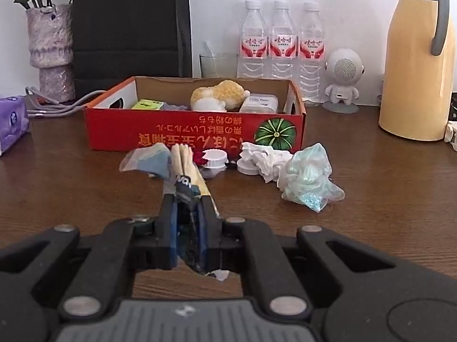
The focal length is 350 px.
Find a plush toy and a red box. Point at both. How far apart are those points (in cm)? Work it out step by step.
Plush toy: pixel (228, 92), depth ≈ 63.1 cm
Red box: pixel (113, 126), depth ≈ 51.2 cm
Offset in the image plane ≈ 19.3 cm
Depth offset = 63.1 - 51.2 = 11.9 cm
Distance = sqrt(offset in the image plane^2 + depth offset^2) = sqrt(19.3^2 + 11.9^2) = 22.7 cm
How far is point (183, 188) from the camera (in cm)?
12.4
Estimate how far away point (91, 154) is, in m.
0.52
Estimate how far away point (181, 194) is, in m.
0.12
